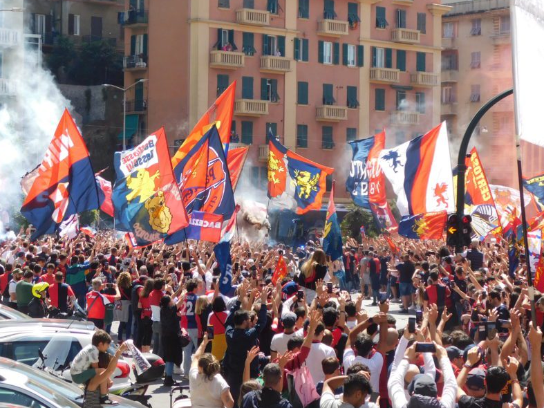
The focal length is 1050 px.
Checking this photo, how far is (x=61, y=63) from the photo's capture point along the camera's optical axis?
63587 millimetres

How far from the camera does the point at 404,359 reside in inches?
318

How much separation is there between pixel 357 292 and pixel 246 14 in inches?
1079

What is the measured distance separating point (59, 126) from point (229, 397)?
13726mm

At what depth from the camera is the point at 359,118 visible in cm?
6380

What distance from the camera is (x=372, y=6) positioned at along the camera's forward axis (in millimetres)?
64401

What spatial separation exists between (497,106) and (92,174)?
47.7 meters

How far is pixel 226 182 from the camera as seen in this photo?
18743 millimetres

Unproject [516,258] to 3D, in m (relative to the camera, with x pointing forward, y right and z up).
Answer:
(20.13, 4.67, -1.05)

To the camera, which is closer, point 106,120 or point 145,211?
point 145,211

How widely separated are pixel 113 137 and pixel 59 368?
51.0m

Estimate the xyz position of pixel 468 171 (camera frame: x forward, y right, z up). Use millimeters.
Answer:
(26502, 4951, 828)

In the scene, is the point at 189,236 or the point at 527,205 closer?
the point at 189,236

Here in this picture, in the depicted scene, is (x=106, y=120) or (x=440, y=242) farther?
(x=106, y=120)

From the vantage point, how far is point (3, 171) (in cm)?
5025

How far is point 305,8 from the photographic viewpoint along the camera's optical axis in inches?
2403

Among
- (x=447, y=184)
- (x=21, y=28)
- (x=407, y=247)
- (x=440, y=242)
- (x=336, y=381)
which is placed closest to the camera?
(x=336, y=381)

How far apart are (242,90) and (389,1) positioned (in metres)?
13.0

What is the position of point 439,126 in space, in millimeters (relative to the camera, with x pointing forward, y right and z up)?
(22841, 3654, 1691)

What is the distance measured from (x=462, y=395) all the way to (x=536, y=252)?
13.0 metres

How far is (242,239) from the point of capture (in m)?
40.6

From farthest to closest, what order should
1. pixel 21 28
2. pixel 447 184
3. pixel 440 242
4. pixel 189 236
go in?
pixel 21 28
pixel 440 242
pixel 447 184
pixel 189 236

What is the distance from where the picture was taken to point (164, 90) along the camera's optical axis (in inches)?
2301
